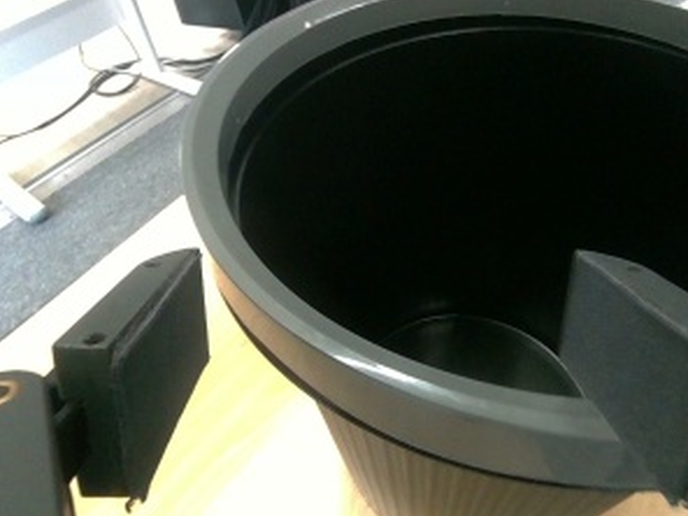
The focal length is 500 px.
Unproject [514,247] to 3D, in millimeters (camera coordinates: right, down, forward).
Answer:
(123, -8, 365)

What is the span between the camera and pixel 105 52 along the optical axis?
7.086 feet

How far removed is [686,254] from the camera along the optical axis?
26.7 cm

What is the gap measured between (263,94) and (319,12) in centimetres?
5.2

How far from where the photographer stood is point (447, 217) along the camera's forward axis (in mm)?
356

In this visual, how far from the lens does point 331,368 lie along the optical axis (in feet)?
0.412

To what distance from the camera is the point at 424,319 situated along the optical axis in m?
0.424

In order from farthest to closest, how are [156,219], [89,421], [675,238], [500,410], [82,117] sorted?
[82,117] > [156,219] > [675,238] > [500,410] > [89,421]

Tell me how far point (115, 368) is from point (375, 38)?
0.790ft

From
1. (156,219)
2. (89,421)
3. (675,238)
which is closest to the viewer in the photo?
(89,421)

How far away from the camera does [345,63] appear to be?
0.263 m

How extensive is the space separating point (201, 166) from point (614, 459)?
0.142 meters

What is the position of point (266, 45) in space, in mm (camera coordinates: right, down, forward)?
(-35, -95, 223)

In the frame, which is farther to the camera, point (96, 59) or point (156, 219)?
point (96, 59)

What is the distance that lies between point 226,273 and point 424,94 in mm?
196

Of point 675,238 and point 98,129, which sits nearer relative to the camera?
point 675,238

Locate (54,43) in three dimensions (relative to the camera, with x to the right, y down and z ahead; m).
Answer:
(-1.007, -0.749, 1.720)

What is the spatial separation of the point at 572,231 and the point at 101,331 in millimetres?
319

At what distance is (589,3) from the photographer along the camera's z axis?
0.828ft

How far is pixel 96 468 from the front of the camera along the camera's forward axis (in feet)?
0.237

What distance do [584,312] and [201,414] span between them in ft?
1.254

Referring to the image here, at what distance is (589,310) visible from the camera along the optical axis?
94 millimetres

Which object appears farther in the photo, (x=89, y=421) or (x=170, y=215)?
(x=170, y=215)
